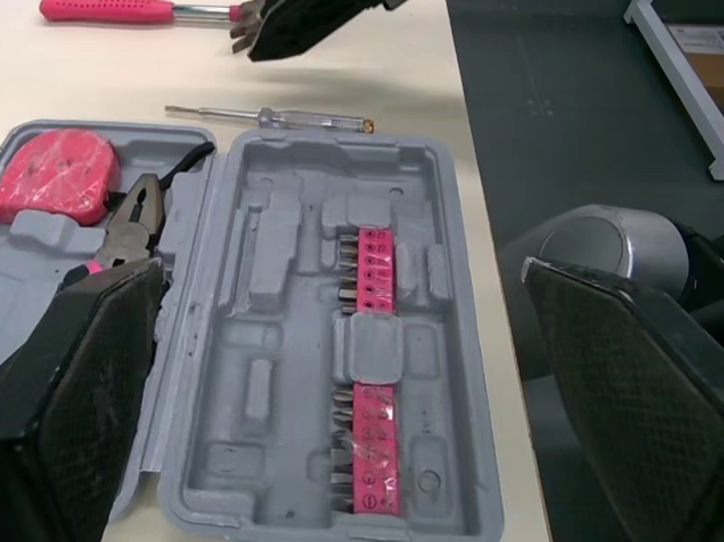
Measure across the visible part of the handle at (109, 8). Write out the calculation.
Actual size: about 10.1 cm
Endpoints: (39, 6), (171, 11)
Apparent size = sqrt((171 - 39)^2 + (11 - 6)^2) = 132 px
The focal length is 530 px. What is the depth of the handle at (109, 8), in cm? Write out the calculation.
Depth = focal length * actual size / apparent size = 530 * 10.1 / 132 = 40.6 cm
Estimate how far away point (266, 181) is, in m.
0.279
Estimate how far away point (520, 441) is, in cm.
20.9
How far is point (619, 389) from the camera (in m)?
0.073
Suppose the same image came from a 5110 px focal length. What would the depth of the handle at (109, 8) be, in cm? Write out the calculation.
Depth = focal length * actual size / apparent size = 5110 * 10.1 / 132 = 391.0 cm
